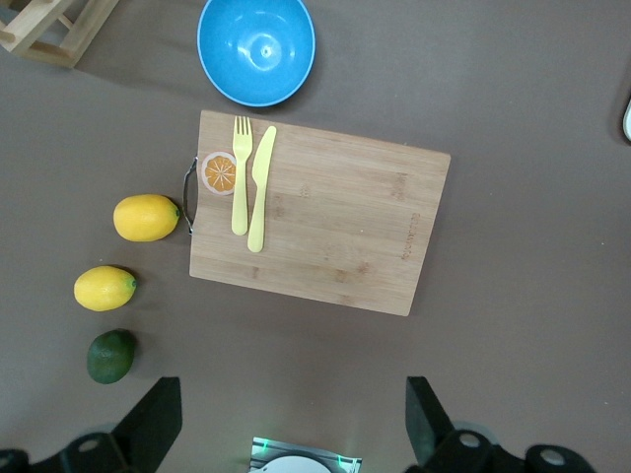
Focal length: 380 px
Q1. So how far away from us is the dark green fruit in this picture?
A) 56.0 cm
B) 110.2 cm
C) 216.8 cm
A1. A

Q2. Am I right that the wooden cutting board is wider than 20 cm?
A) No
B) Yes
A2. B

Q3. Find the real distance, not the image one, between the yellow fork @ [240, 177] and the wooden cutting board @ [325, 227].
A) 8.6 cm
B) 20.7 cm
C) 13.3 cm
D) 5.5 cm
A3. C

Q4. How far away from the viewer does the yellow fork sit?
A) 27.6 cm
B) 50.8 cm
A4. B

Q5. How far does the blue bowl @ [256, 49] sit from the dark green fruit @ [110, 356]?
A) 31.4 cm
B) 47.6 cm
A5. B

